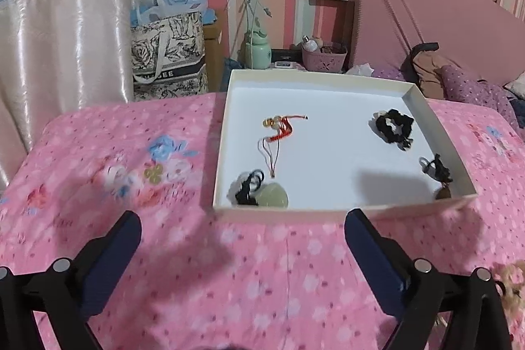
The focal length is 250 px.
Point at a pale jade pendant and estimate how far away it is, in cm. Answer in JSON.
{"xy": [272, 195], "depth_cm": 25.8}
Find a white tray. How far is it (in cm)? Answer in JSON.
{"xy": [335, 167], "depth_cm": 29.5}
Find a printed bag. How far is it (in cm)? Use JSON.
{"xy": [167, 46], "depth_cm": 64.6}
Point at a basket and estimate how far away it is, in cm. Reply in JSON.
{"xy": [317, 62], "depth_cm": 102.3}
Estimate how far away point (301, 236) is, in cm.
23.8
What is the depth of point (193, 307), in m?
0.187
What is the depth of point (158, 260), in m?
0.215
